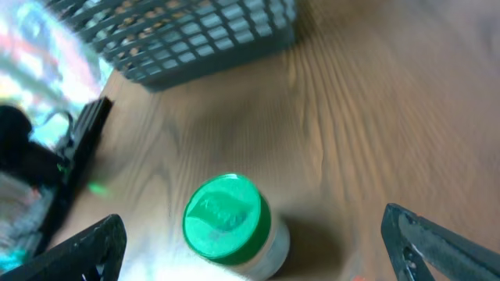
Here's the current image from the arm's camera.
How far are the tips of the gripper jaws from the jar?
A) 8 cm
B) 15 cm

A

